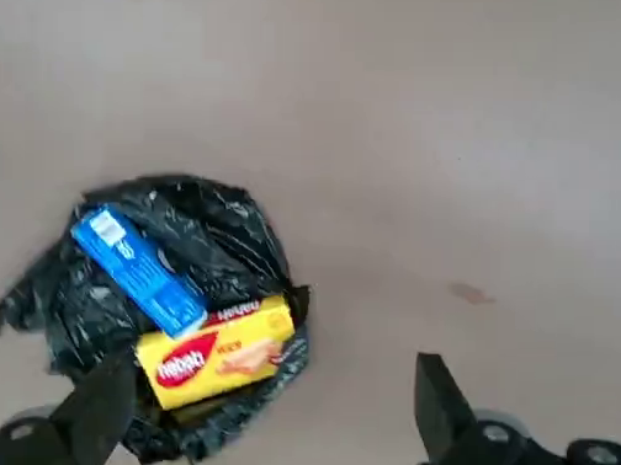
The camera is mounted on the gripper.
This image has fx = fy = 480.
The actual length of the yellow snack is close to 19.8 cm.
